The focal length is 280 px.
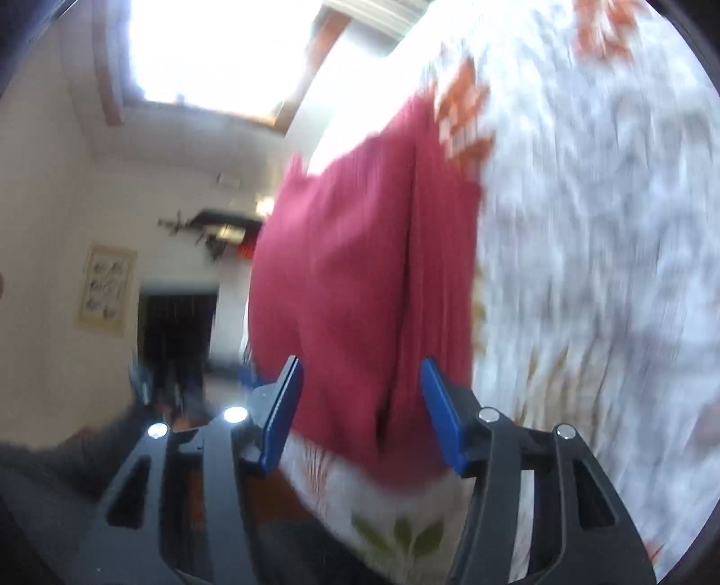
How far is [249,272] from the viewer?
8.609 ft

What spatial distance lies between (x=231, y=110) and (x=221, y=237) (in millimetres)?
1172

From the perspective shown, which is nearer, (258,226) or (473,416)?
(473,416)

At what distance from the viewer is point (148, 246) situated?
2065 mm

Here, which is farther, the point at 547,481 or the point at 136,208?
the point at 136,208

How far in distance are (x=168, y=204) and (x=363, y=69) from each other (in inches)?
87.57

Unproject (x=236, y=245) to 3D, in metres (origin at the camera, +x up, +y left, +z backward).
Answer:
(0.479, 1.235, -2.478)

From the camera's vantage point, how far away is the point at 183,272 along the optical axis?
2254mm

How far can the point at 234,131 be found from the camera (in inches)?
79.43

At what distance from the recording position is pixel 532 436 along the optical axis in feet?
0.220

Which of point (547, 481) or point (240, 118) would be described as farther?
point (240, 118)

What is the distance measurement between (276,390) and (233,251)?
108.50 inches

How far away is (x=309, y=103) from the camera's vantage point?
5.746 ft

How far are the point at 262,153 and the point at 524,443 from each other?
2.869 meters

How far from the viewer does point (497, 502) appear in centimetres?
4.2

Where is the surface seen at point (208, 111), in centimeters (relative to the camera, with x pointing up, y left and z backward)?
(160.4, 135.3, -172.7)

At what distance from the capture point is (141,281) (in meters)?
2.022

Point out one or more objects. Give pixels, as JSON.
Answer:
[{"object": "bright window", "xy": [216, 50]}, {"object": "red garment", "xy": [360, 270]}]
